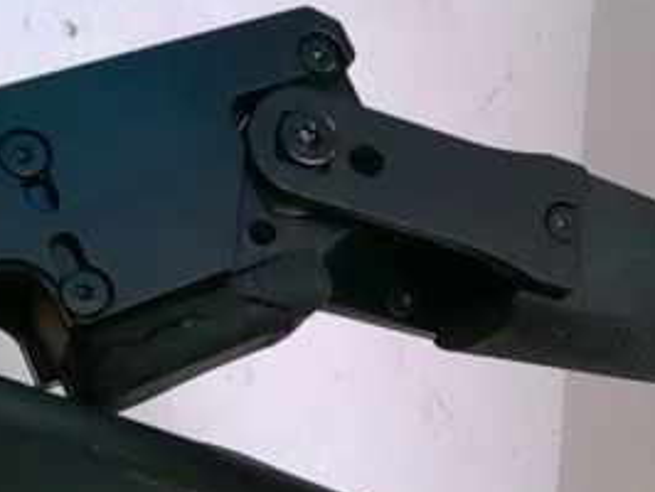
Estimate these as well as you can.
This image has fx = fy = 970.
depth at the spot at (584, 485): 946 mm.
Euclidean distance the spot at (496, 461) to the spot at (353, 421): 188 mm.
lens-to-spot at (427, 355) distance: 505 mm.
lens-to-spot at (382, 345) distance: 456 mm.
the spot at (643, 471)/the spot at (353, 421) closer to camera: The spot at (353, 421).
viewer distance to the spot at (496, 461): 577 mm.
